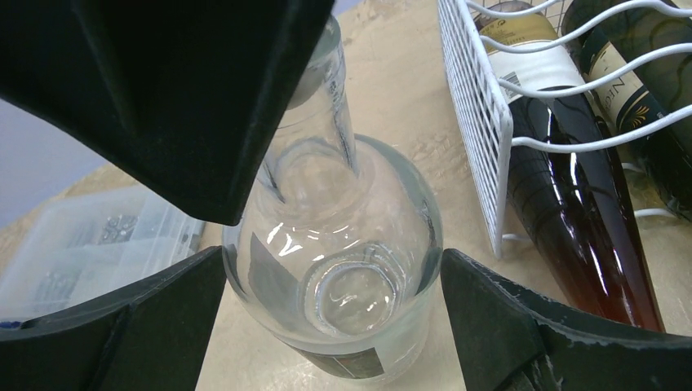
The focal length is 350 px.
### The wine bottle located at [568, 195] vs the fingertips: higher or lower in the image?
higher

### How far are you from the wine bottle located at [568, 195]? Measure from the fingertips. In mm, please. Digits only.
147

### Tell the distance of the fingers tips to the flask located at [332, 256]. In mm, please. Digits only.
19

